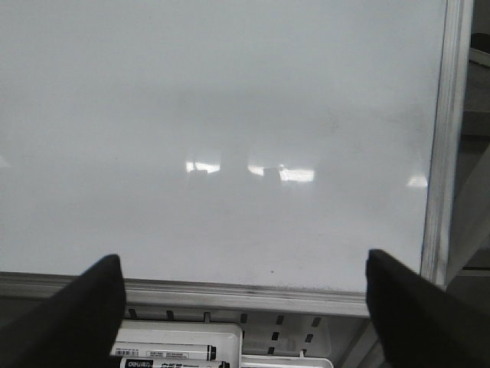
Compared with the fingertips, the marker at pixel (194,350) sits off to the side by 55 mm left.
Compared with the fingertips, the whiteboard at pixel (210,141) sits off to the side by 27 mm left.
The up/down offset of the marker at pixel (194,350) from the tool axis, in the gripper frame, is 248 mm down.
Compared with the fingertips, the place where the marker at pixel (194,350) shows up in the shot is lower.
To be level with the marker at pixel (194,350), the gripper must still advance 217 mm.
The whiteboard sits 282 mm from the camera.
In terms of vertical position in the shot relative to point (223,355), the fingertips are further up.
